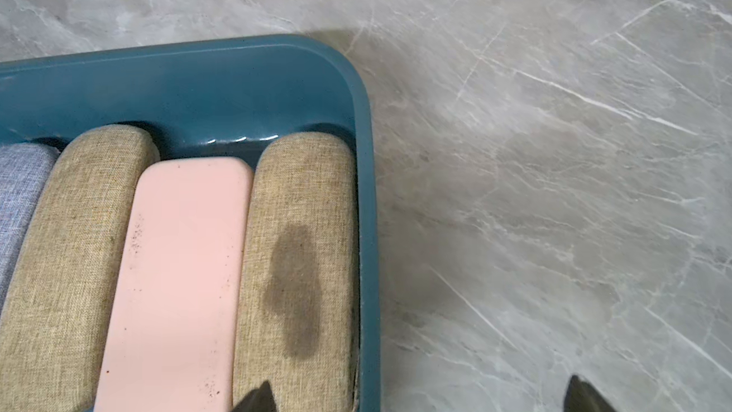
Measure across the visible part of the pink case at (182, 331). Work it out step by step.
Actual size ~ 6.9 cm
Opposite edges: (110, 318), (234, 341)
Apparent size = sqrt((234 - 110)**2 + (341 - 318)**2) = 126 px
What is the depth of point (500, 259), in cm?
23.0
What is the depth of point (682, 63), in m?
0.264
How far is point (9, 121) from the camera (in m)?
0.241
